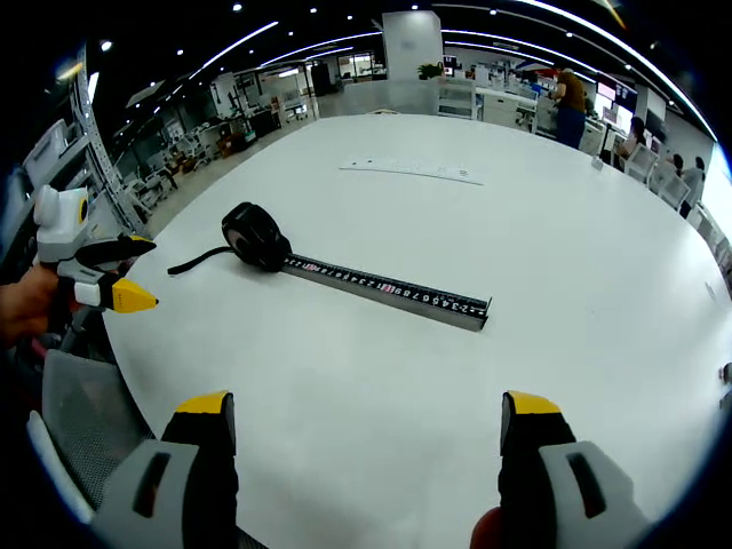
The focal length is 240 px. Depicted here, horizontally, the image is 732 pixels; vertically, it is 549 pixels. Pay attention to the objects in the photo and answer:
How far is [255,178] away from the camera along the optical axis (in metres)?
0.541

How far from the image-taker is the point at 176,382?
0.680 feet

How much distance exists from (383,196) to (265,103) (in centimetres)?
558.6

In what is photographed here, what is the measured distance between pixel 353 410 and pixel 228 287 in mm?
238

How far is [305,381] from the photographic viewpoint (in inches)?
8.09

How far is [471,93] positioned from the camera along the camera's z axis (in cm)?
198.2

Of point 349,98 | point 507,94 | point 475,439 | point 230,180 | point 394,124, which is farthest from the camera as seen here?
point 507,94

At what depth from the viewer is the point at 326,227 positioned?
350mm

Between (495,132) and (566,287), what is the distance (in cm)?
69.3

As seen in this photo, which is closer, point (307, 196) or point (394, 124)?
point (307, 196)

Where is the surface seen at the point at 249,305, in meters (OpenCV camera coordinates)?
(-0.148, 0.029, 0.271)

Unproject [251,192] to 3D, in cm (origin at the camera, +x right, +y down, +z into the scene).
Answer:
(-27.7, -20.7, 48.6)

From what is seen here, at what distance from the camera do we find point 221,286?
0.300 meters

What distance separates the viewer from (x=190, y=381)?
20.9 centimetres

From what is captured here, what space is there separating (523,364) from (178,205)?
3.852 m

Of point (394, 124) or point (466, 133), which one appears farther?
point (394, 124)

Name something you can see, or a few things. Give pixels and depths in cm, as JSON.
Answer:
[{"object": "hook", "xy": [484, 310], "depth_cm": 21.2}]

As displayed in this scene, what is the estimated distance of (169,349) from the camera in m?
0.239
